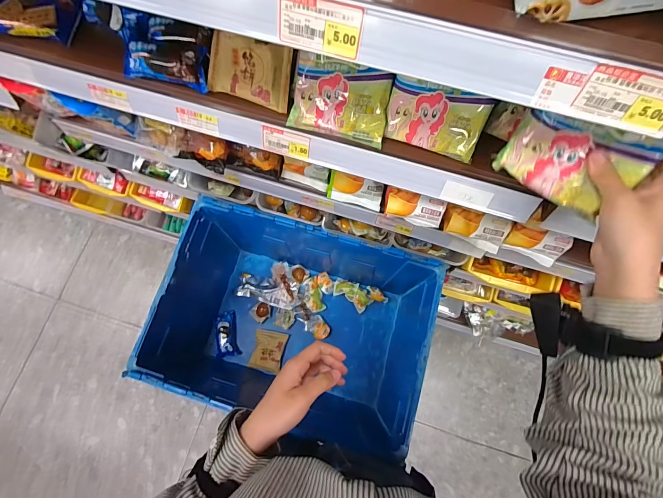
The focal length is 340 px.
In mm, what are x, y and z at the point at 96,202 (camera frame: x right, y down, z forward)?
(-967, -190, 1394)

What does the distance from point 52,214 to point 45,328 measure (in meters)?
0.491

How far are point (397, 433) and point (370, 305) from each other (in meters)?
0.366

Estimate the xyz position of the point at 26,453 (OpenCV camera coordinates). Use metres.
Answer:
(-1.143, 0.766, 1.259)

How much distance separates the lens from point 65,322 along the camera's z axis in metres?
1.375

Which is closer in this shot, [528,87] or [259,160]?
[528,87]

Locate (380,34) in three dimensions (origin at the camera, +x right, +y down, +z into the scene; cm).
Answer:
(4.0, -17.5, 27.7)

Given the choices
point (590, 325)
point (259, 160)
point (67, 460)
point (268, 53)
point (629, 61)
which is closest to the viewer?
point (629, 61)

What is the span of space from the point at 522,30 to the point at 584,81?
60 millimetres

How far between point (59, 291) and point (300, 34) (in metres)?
1.670

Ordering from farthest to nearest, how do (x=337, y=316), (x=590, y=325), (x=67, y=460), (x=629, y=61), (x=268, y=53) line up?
(x=67, y=460) > (x=337, y=316) > (x=268, y=53) > (x=590, y=325) > (x=629, y=61)

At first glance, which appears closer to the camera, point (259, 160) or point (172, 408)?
point (259, 160)

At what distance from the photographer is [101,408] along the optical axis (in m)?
1.298

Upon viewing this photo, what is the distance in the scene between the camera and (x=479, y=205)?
1.498 feet

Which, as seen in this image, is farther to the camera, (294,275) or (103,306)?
(103,306)

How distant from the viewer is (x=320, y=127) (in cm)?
44.8

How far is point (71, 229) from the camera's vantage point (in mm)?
1466

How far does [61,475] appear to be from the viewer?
4.036 ft

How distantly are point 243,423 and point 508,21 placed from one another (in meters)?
0.461

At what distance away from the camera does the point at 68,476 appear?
123.2cm

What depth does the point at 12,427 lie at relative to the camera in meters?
1.295

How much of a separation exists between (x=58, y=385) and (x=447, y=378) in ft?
5.080

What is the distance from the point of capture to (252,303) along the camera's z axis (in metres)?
0.962
